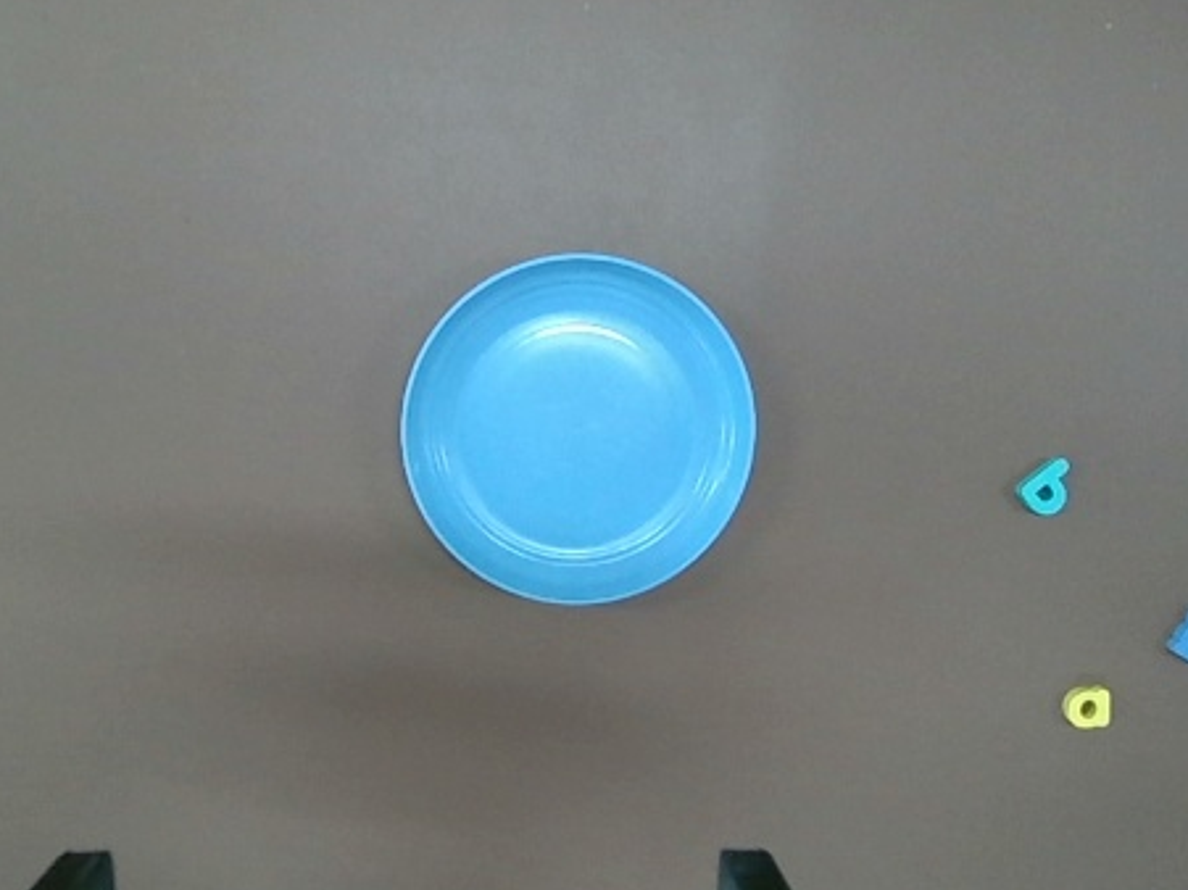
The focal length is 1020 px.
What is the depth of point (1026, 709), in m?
0.618
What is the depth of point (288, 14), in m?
0.561
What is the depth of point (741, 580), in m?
0.607
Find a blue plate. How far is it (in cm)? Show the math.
Position in the image: (578, 412)
Edge pixels: (453, 553), (701, 305)
Span in the image = √((701 − 453)² + (553 − 305)²) = 351 px
Actual span ≈ 19.5 cm
Depth = focal length × actual span ÷ span in the image = 1020 × 19.5 ÷ 351 = 56.7 cm
